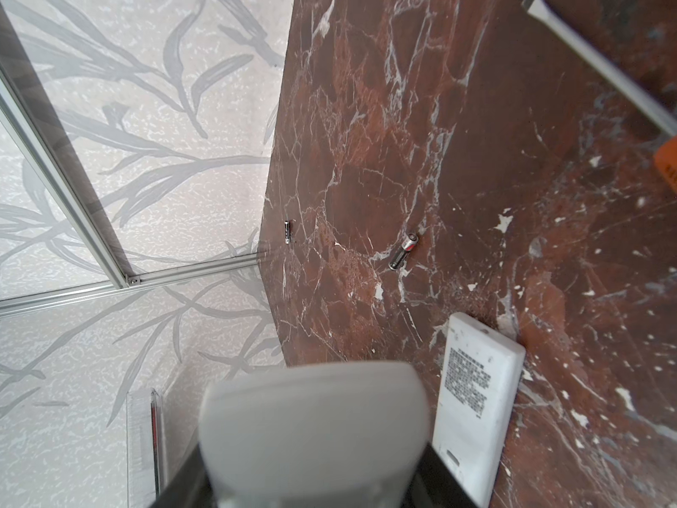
What's the depth of the spot at pixel (151, 76) in this frame?
(1) 421 millimeters
(2) 244 millimeters
(3) 726 millimeters
-> 1
How far from the spot at pixel (582, 202) is the spot at pixel (151, 76)?
(1) 545 millimeters
(2) 276 millimeters
-> 1
Give an estimate of the distance between the spot at pixel (505, 214) and the spot at pixel (349, 411).
(1) 174 millimeters
(2) 310 millimeters
-> 1
Find the depth of the spot at pixel (505, 214).
(1) 303 millimeters
(2) 191 millimeters
-> 2
Find the difference in distance from the camera, the spot at pixel (90, 195) versus the spot at pixel (367, 17).
(1) 408 millimeters
(2) 260 millimeters
-> 2
I want to know how far the spot at pixel (582, 202) is from the camera.
(1) 80 millimeters
(2) 40 millimeters
(3) 158 millimeters
(4) 20 millimeters
-> 3
Estimate how far from the lens the spot at pixel (419, 169) is.
(1) 246 millimeters
(2) 523 millimeters
-> 1
